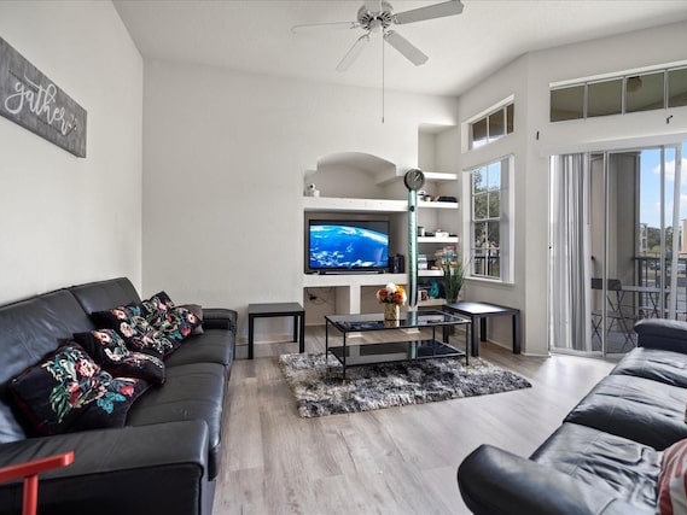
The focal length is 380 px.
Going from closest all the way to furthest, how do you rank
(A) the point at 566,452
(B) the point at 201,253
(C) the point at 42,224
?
(A) the point at 566,452
(C) the point at 42,224
(B) the point at 201,253

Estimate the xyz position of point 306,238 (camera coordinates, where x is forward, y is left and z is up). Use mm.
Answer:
(5088, 504, 261)

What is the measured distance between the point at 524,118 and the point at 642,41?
1.15m

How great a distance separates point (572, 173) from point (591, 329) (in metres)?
1.64

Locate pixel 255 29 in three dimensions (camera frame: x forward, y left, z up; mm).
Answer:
(3566, 831, 2151)

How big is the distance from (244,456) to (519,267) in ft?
11.1

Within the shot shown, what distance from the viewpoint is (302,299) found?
469 cm

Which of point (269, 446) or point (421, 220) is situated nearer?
point (269, 446)

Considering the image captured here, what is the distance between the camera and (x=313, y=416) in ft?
8.32

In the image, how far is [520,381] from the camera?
3.14 m

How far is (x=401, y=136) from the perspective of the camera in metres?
5.06

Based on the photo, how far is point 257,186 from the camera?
4.51 m

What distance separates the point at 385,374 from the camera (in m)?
3.29

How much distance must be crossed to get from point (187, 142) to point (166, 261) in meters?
1.36

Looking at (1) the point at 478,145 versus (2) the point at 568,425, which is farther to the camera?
(1) the point at 478,145

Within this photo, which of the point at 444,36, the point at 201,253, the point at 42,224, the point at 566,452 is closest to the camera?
the point at 566,452

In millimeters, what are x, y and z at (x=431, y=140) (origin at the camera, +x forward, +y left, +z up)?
(5841, -1362, 1813)

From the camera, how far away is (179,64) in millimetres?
4250

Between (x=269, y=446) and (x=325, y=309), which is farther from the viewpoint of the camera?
(x=325, y=309)

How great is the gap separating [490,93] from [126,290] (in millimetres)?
4469

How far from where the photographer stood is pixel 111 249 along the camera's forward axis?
3187 millimetres

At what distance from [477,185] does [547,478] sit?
4557 millimetres

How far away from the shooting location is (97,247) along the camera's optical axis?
286 centimetres
